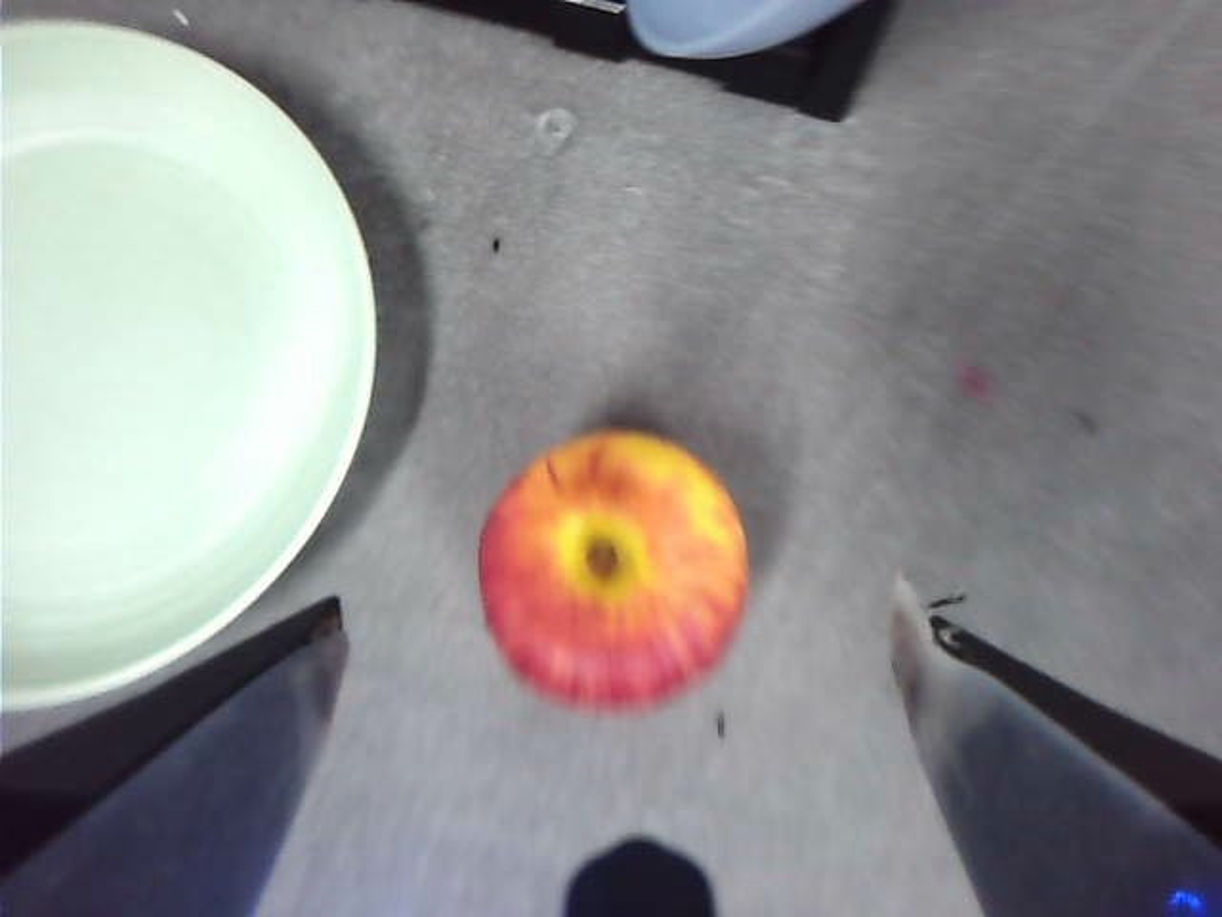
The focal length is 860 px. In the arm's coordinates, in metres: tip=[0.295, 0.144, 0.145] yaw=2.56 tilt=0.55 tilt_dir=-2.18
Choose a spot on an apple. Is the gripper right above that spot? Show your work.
Apple: at (613, 545)
Spot straight below the gripper: (617, 619)
Offset right in the picture ≈ -0.001 m
Offset up in the picture ≈ 0.017 m
Picture right, in the arm's axes = (cos(yaw), sin(yaw)) = (cos(2.56), sin(2.56)) = (-0.836, 0.549)
Picture up, in the arm's axes = (-sin(yaw), cos(yaw)) = (-0.549, -0.836)
Move = offset right * picture right + offset up * picture up = -0.001 * (-0.836, 0.549) + 0.017 * (-0.549, -0.836) = (-0.008, -0.015) m
Goal = tip + move = (0.295, 0.144) + (-0.008, -0.015) = (0.287, 0.129) m
Length of the move = sqrt((-0.008)^2 + (-0.015)^2) = 0.017 m
Lined up (within 0.02 m)? 0.017 < 0.02, so yes
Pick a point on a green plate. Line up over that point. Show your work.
Green plate: at (188, 291)
Spot straight below the gripper: (617, 619)
Offset right in the picture ≈ -0.134 m
Offset up in the picture ≈ 0.100 m
Picture right, in the arm's axes = (cos(yaw), sin(yaw)) = (cos(2.56), sin(2.56)) = (-0.836, 0.549)
Picture up, in the arm's axes = (-sin(yaw), cos(yaw)) = (-0.549, -0.836)
Move = offset right * picture right + offset up * picture up = -0.134 * (-0.836, 0.549) + 0.100 * (-0.549, -0.836) = (0.057, -0.157) m
Goal = tip + move = (0.295, 0.144) + (0.057, -0.157) = (0.352, -0.013) m
Length of the move = sqrt(0.057^2 + (-0.157)^2) = 0.167 m
Lined up already (within 0.02 m)? 0.167 >= 0.02, so no
